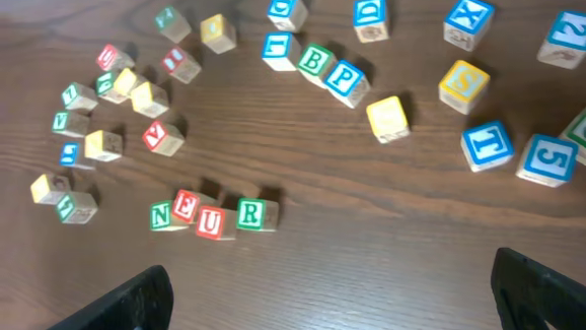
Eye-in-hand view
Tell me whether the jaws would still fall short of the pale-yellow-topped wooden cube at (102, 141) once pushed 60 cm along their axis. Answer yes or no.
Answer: no
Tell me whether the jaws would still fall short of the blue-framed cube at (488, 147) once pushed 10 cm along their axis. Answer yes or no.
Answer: yes
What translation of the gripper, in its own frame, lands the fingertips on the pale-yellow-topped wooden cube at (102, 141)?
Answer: The hand-frame displacement from the fingertips to the pale-yellow-topped wooden cube at (102, 141) is 28.4 cm left, 7.5 cm down and 32.2 cm forward.
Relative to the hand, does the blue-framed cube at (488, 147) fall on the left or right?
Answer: Pretty sure it's right.
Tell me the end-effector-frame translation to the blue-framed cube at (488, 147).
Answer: In the gripper frame, the offset from the fingertips to the blue-framed cube at (488, 147) is 13.1 cm right, 2.4 cm down and 17.2 cm forward.
